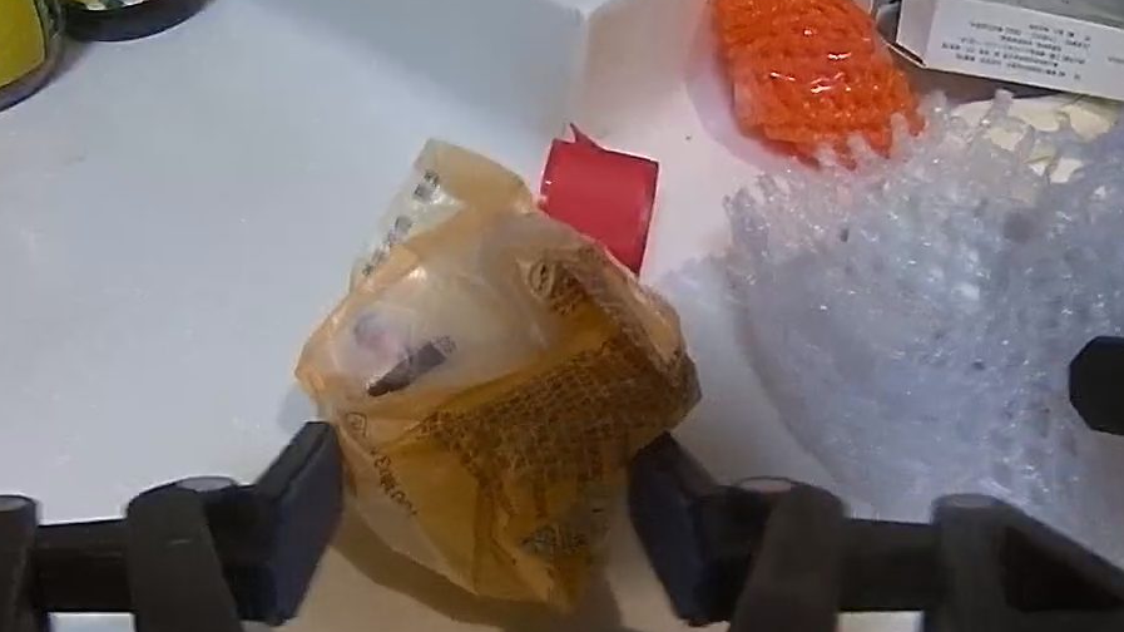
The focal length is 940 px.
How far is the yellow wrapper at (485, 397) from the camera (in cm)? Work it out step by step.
Physical span: about 6.3 cm
Opposite edges: (393, 551), (584, 235)
Span in the image = sqrt((584 - 393)^2 + (551 - 235)^2) = 369 px
Depth = focal length * physical span / span in the image = 940 * 6.3 / 369 = 16.0 cm
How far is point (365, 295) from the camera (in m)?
0.17
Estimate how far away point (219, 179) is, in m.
0.27
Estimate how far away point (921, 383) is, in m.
0.19
